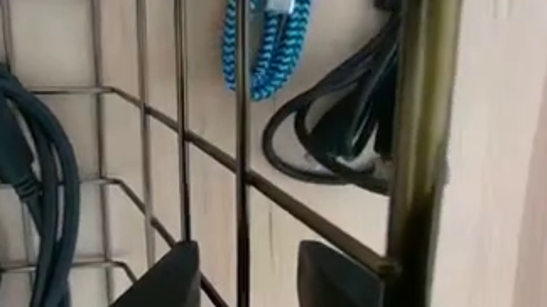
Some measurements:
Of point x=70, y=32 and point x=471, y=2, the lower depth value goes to point x=70, y=32.
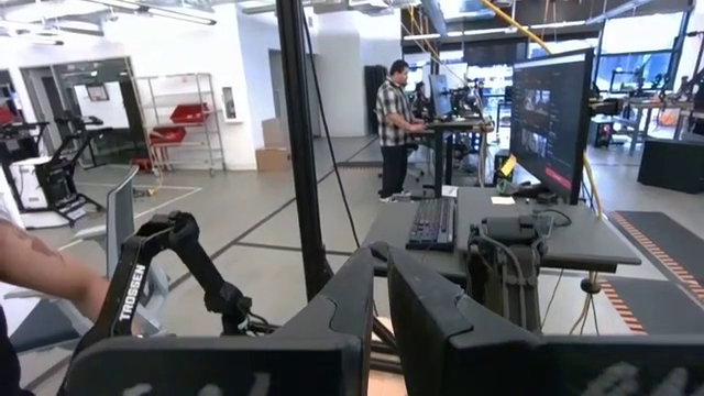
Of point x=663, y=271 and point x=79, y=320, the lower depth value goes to point x=79, y=320.
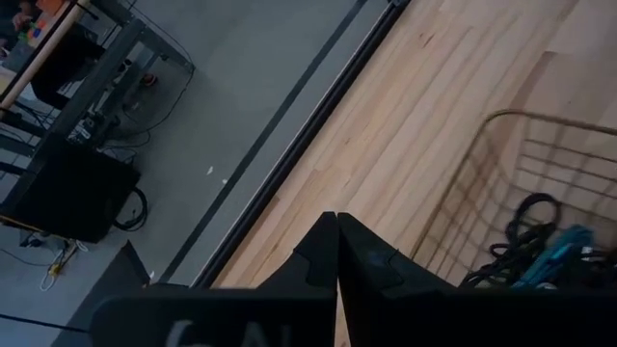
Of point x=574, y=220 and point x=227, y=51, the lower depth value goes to point x=574, y=220.
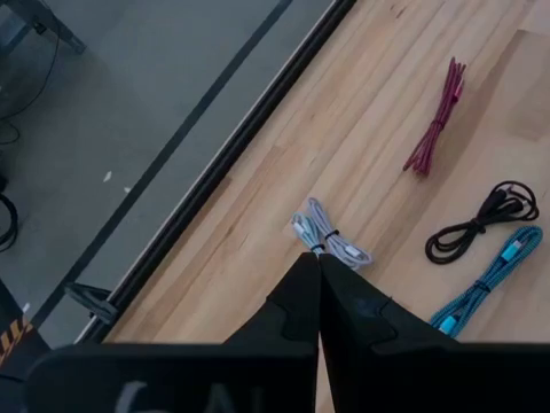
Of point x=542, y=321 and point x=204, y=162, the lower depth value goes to point x=542, y=321.
